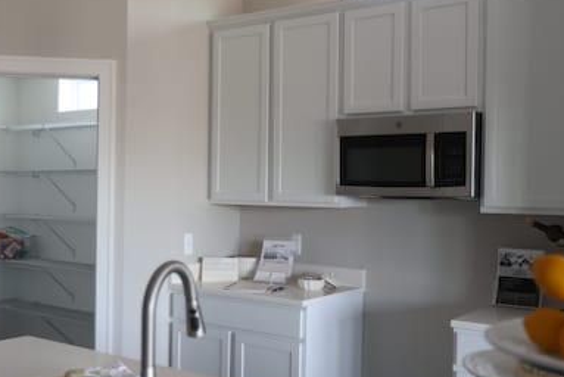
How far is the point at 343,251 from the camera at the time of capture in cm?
368

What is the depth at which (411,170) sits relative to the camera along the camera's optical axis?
3.08 meters

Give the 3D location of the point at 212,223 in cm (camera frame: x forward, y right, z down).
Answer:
(394, -41, 21)

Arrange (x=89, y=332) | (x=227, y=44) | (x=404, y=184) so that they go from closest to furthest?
(x=404, y=184)
(x=227, y=44)
(x=89, y=332)

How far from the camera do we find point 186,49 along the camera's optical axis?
3.76m

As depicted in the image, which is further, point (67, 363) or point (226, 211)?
point (226, 211)

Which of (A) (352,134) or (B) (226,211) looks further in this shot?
(B) (226,211)

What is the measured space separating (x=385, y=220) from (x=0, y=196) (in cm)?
319

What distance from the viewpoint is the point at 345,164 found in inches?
131

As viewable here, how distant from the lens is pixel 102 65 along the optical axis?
342 centimetres

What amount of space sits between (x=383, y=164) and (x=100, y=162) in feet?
4.68

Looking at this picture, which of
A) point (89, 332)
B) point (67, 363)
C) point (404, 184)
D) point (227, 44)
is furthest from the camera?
point (89, 332)

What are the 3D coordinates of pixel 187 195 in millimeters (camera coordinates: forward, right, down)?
(3776, -535, 39)

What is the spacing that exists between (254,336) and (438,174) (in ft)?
4.00

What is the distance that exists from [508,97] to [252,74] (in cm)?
145

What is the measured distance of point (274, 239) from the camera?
13.0 feet

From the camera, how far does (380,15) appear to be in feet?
10.6

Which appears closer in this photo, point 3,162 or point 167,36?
point 167,36

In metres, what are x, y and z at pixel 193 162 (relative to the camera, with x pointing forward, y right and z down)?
(3.82, -0.51, -0.15)

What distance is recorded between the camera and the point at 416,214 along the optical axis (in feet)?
11.2

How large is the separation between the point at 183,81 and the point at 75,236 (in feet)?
6.14

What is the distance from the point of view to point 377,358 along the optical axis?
11.6ft

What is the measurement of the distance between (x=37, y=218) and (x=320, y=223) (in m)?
2.46
